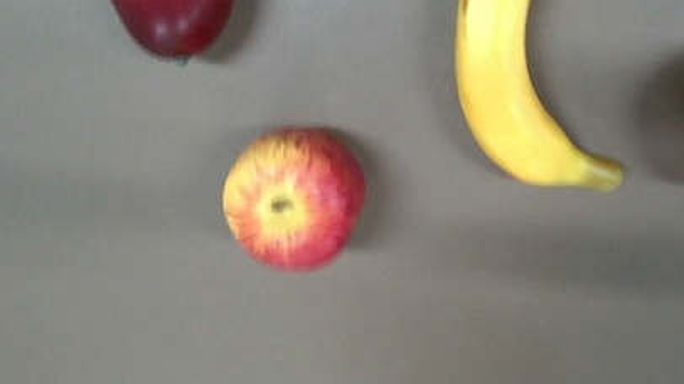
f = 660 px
Which way would a fan aimed from the banana at the apple push the air, left or right as seen by the camera? Return JSON. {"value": "left"}
If the banana were in the middle of the frame, which direction, right or left, would the camera turn to put the apple there instead? Return JSON. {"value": "left"}
